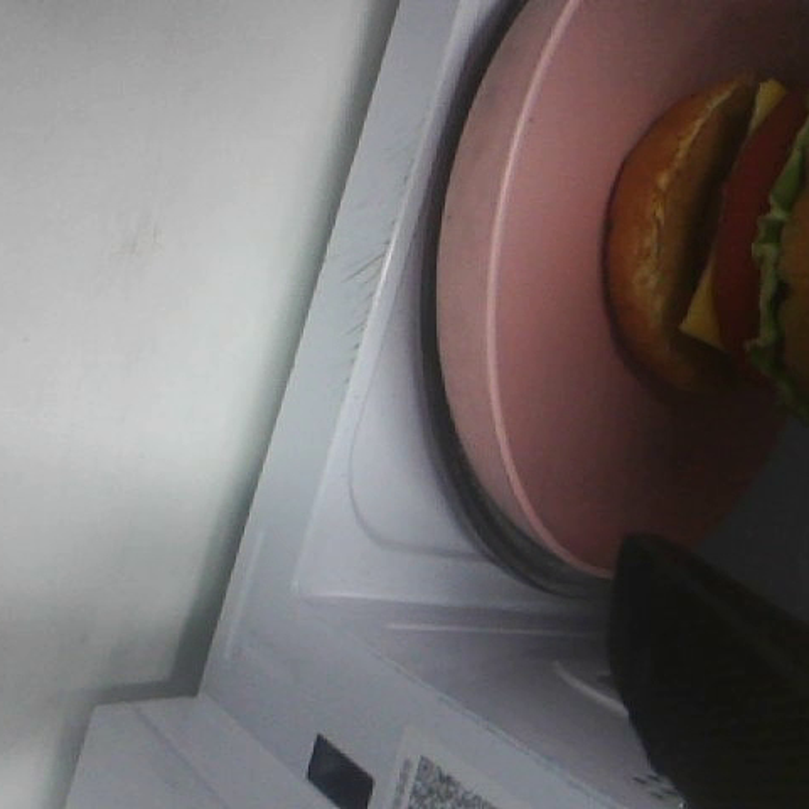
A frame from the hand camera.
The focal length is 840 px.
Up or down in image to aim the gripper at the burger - Up
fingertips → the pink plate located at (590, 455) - 20.2 centimetres
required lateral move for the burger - Right
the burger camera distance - 25.2 centimetres
